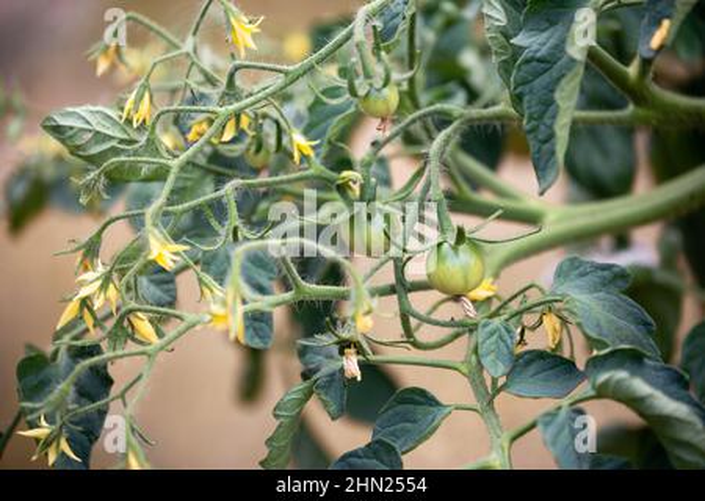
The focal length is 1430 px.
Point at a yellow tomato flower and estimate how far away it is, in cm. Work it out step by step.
Position in the image: (54, 445)
Edges: (28, 429), (80, 461)
Size in pixels = √((80 - 28)² + (461 - 429)²) = 61 px
Physical size ≈ 2.0 cm
Distance from the camera = focal length · physical size / size in pixels = 1430 · 2.0 / 61 = 46.9 cm
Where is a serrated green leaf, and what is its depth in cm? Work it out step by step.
Position in the image: (79, 396)
Edges: (39, 353), (90, 464)
Size in pixels = √((90 - 39)² + (464 - 353)²) = 122 px
Physical size ≈ 4.4 cm
Distance from the camera = focal length · physical size / size in pixels = 1430 · 4.4 / 122 = 51.6 cm
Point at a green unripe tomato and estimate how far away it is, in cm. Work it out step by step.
Position in the image: (455, 268)
Edges: (426, 274), (483, 260)
Size in pixels = √((483 - 426)² + (274 - 260)²) = 59 px
Physical size ≈ 1.9 cm
Distance from the camera = focal length · physical size / size in pixels = 1430 · 1.9 / 59 = 46.1 cm
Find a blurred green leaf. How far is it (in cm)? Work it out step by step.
Position in the image: (603, 304)
Edges: (561, 262), (658, 356)
Size in pixels = √((658 - 561)² + (356 - 262)²) = 135 px
Physical size ≈ 4.5 cm
Distance from the camera = focal length · physical size / size in pixels = 1430 · 4.5 / 135 = 47.7 cm
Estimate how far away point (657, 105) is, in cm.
55.7
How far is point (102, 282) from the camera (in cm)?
46.3
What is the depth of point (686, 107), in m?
0.56
